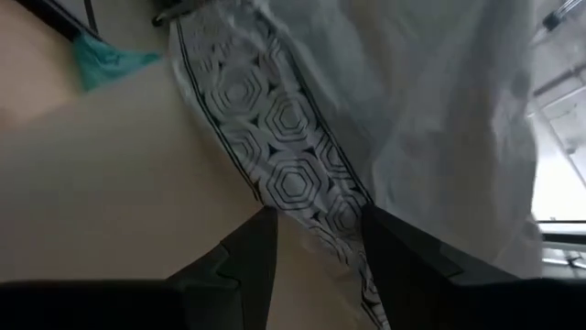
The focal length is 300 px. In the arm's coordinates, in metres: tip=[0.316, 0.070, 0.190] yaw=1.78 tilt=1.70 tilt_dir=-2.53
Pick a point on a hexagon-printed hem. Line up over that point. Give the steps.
Hexagon-printed hem: pixel (293, 174)
Where the gripper would land: (322, 219)
Offset right in the picture ~ -0.019 m
Offset up in the picture ~ -0.002 m
Picture right, in the arm's axes = (cos(yaw), sin(yaw)) = (cos(1.78), sin(1.78)) = (-0.208, 0.978)
Picture up, in the arm's axes = (-sin(yaw), cos(yaw)) = (-0.978, -0.208)
Move = offset right * picture right + offset up * picture up = -0.019 * (-0.208, 0.978) + (-0.002) * (-0.978, -0.208) = (0.006, -0.018) m
Goal = tip + move = (0.316, 0.070) + (0.006, -0.018) = (0.322, 0.052) m
Distance to move = sqrt(0.006**2 + (-0.018)**2) = 0.019 m
Lined up to begin with (within 0.02 m)? 0.019 < 0.02, so yes
